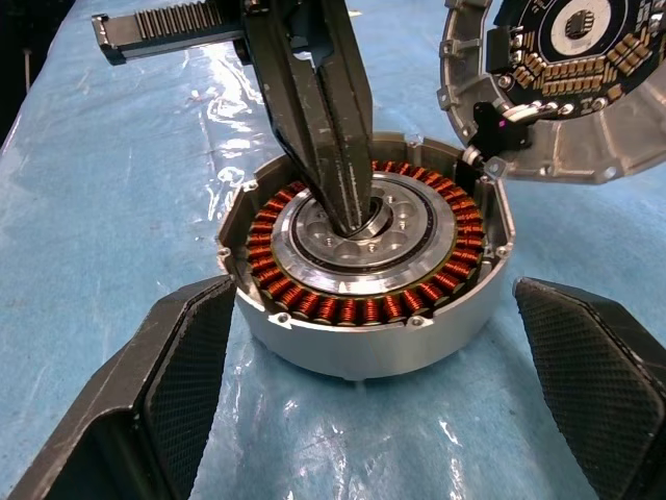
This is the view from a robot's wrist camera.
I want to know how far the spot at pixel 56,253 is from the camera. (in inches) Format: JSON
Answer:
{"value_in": 7.5}
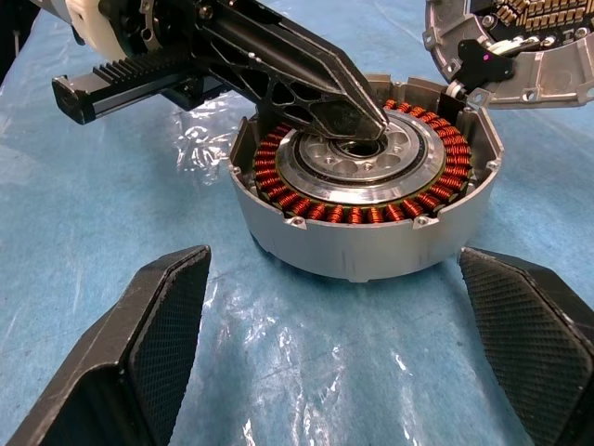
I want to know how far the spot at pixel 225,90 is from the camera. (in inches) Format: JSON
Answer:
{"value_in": 5.9}
